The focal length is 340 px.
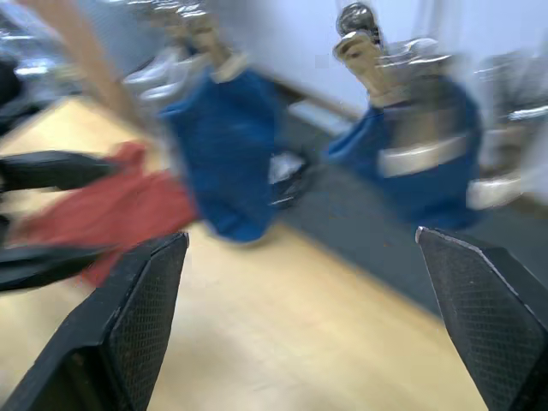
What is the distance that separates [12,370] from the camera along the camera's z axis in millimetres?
332

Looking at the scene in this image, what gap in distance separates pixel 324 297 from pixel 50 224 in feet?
1.145

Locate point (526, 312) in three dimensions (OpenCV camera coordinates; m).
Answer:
(0.046, 0.020, 0.060)

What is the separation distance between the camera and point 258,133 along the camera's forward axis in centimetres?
28.1

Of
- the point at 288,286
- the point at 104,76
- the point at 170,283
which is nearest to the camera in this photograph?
the point at 170,283

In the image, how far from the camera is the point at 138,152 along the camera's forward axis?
47.4 cm

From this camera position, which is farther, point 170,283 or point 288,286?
point 288,286

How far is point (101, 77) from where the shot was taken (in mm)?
503

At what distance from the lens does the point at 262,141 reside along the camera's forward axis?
28.4cm

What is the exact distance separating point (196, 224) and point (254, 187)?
11.8 cm

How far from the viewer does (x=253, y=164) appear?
300 mm

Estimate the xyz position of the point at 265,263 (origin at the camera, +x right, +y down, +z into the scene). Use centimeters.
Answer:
(-0.9, 6.5, 36.0)

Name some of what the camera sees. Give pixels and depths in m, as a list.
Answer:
- red fabric [120, 205]: 0.432 m

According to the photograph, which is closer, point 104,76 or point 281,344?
point 281,344

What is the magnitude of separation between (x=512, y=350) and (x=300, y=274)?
0.288 metres

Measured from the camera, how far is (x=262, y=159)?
11.74 inches

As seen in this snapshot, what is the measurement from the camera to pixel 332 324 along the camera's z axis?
1.024ft

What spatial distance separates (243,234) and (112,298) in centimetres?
28.8
